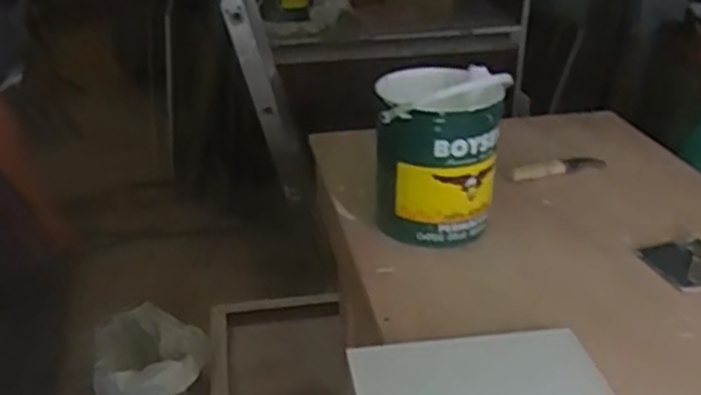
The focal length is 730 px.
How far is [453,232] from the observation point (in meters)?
0.985

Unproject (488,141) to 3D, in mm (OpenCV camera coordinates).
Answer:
(179, -73, 951)

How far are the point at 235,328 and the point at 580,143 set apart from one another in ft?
2.745

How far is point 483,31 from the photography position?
2336 millimetres

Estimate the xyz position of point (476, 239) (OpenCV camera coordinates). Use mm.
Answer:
(174, 58, 1010)

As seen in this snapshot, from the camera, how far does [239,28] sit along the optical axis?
184.3cm

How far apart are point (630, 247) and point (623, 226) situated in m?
0.056

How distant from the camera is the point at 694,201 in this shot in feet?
3.629

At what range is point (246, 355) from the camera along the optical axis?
1561 mm

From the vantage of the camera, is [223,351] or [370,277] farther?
[223,351]

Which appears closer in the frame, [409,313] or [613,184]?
[409,313]

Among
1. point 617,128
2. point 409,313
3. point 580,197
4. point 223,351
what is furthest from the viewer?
point 223,351

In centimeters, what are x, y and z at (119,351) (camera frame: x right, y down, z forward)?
(-45.9, 30.6, 146.0)

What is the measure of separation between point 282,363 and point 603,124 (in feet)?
2.704

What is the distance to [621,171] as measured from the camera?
1.195m

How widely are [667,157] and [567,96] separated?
133.9 cm

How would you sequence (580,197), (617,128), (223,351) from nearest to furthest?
(580,197)
(617,128)
(223,351)

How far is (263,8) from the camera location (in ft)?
7.651

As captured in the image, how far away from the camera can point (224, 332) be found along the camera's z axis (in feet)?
5.212

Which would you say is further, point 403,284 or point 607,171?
point 607,171

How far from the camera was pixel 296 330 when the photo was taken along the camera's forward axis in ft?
5.692

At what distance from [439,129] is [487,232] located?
191 mm

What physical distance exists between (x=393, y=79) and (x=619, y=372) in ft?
1.553
